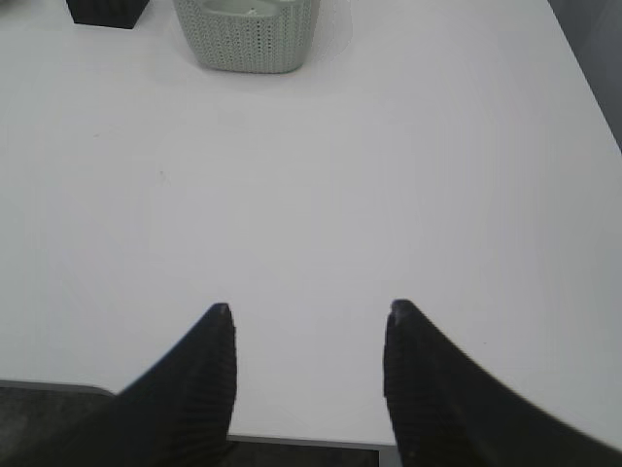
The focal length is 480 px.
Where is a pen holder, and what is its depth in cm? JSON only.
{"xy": [251, 36], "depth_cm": 48.3}
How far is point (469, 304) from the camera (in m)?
0.375
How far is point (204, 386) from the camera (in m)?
0.088
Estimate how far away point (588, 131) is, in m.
0.496
